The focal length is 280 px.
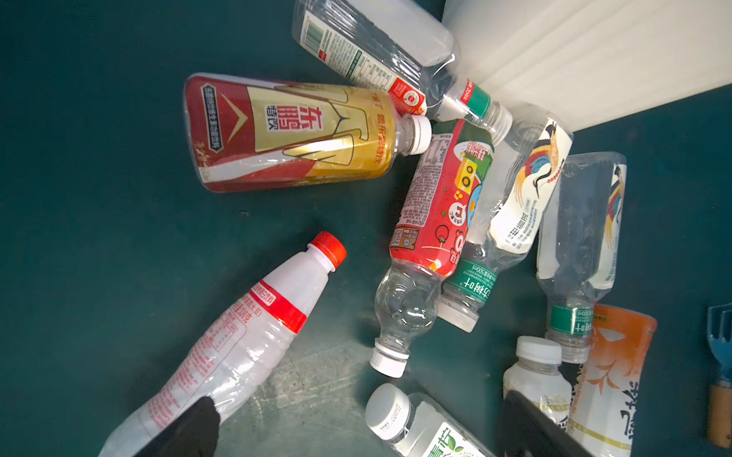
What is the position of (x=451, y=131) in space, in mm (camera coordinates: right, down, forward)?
(71, -75, 241)

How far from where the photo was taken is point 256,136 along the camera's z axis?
0.587ft

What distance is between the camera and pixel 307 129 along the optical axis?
0.625 feet

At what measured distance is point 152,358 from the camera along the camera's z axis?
213 mm

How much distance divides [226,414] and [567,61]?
1.128 feet

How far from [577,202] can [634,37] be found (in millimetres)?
142

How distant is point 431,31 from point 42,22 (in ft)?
0.932

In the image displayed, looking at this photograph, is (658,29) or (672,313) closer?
(658,29)

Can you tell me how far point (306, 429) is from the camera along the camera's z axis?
0.251 metres

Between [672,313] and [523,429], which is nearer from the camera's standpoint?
[523,429]

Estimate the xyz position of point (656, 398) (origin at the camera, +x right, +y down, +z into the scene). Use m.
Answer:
(0.414, 0.225, 0.407)

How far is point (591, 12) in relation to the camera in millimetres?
184

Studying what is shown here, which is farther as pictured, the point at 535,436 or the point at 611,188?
the point at 611,188

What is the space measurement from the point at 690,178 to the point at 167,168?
669 mm

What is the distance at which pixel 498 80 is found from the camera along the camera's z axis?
25.4 cm

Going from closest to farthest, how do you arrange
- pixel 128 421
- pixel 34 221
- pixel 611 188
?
pixel 128 421
pixel 34 221
pixel 611 188

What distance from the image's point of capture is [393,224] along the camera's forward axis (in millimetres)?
281

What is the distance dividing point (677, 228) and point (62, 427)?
28.43 inches

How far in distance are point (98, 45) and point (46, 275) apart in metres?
0.160

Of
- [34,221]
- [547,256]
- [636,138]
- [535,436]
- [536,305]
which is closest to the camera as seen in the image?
[535,436]

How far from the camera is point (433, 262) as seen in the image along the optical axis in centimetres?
22.9

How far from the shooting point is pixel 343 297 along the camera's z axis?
0.866ft

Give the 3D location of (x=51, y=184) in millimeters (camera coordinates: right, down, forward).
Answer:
(-224, -30, 195)
